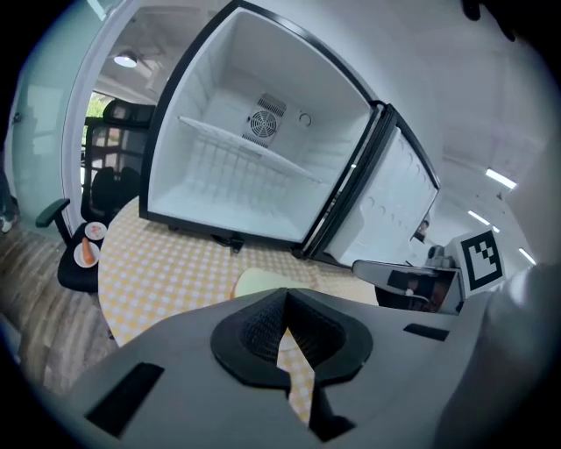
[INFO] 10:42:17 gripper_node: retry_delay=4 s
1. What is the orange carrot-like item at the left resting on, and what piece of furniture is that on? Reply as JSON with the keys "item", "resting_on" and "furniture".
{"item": "orange carrot-like item", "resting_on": "white plate", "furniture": "black chair"}
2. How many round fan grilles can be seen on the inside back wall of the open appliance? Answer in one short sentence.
There is one round fan grille.
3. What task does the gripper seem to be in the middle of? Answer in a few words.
Probably putting food away
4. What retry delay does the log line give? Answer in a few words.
4 s
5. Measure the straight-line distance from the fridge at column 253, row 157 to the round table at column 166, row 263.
37.6 cm
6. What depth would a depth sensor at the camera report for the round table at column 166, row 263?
18.5 cm
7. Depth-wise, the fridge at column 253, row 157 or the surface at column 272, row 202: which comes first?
The fridge at column 253, row 157
